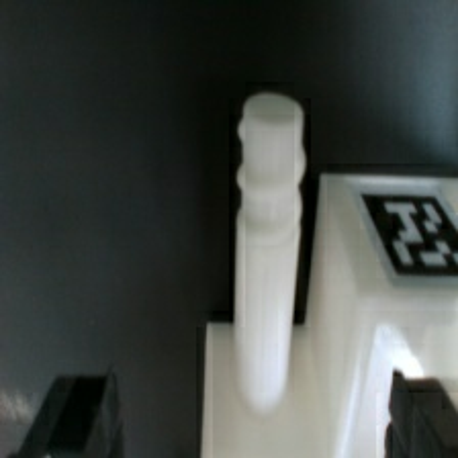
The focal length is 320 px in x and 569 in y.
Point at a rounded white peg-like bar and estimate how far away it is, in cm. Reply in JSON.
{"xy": [272, 225], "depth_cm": 7.1}
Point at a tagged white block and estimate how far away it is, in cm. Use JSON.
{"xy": [389, 236], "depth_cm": 7.6}
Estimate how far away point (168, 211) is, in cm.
9.2
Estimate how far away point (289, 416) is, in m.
0.09
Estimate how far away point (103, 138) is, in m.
0.09
